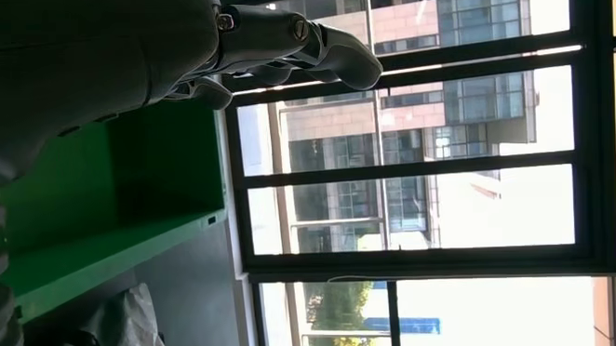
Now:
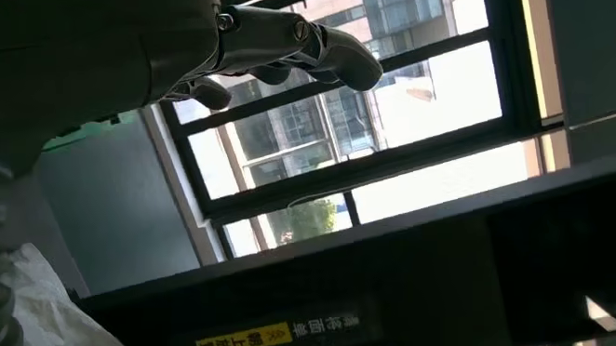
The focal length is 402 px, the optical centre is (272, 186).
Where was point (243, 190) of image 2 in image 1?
[286, 252]
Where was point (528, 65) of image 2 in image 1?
[613, 198]
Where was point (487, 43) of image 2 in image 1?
[569, 166]
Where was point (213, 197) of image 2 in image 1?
[257, 253]
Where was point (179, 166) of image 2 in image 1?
[232, 214]
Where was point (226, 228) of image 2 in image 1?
[261, 286]
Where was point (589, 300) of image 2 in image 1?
out of view
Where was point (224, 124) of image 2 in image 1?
[284, 185]
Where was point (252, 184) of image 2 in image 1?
[296, 246]
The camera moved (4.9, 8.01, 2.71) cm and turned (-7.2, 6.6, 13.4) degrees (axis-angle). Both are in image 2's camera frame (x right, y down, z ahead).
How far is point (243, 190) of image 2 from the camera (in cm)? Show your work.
In image 1: (286, 252)
Lens distortion: small
Without the rotation = (286, 252) rotated by (7.2, -6.6, -13.4) degrees = (249, 202)
Disparity in y = 202 - 190 = 12 px
Pixels from centre = 202 - 186 = 16 px
Depth = (focal length * move down - pixels from centre * move ahead) / disparity = (402 * 8.01 - 16 * 2.71) / 12 = (3220.02 - 43.36) / 12 = 3176.66 / 12 = 264.7 cm
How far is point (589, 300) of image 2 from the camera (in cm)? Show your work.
In image 1: out of view, so can't triangulate
Depth by eye ~ 33.5 cm
